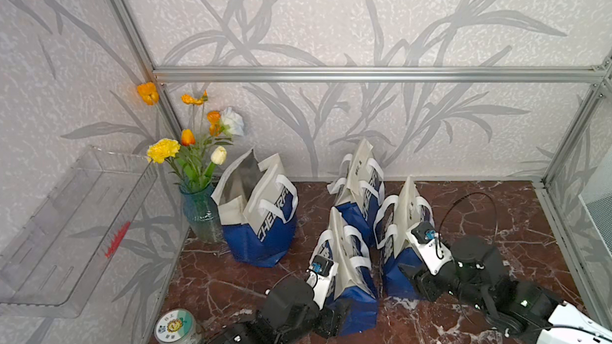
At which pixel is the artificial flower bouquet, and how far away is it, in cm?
(193, 159), 93.2 cm
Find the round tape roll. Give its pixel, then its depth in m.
(177, 330), 0.815 m
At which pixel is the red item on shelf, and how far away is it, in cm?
(116, 241), 68.4 cm
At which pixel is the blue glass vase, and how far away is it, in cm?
(201, 210), 98.9 cm
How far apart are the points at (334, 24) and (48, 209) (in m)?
0.716
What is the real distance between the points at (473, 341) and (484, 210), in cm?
43.7
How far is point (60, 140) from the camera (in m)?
0.696
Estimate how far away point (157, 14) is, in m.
0.861
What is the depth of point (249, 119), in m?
1.085
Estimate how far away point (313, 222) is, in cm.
112.2
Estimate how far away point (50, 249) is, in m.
0.670
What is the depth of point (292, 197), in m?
0.959
